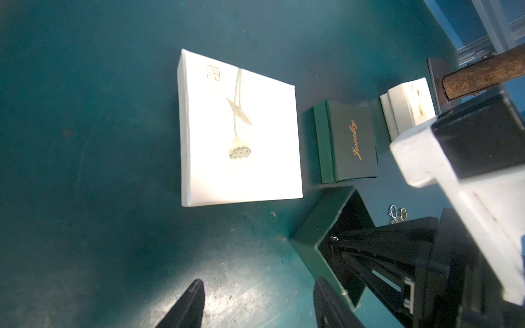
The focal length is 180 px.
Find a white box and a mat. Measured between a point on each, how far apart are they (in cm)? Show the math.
White box: at (241, 128), depth: about 12.2 cm
Mat: at (85, 142), depth: about 11.0 cm
Difference across the image: about 9.3 cm
Depth difference = 12.2 - 11.0 = 1.2 cm
Distance = sqrt(difference across the image^2 + depth difference^2) = sqrt(9.3^2 + 1.2^2) = 9.4 cm
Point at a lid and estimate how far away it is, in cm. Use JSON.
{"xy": [352, 142], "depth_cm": 20.1}
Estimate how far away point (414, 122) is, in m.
0.259
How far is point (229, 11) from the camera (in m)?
0.166
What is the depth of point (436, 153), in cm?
8.4
